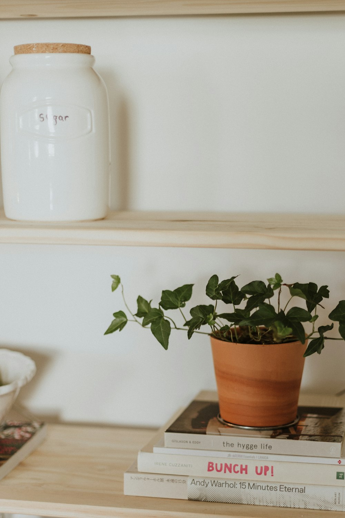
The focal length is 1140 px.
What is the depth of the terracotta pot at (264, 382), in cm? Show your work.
Edges: (210, 344), (307, 344)
True span ≈ 13.0 cm
Span in pixels = 307 − 210 = 97 px
Distance from the camera = focal length × true span / span in pixels = 1140 × 13.0 / 97 = 152.8 cm
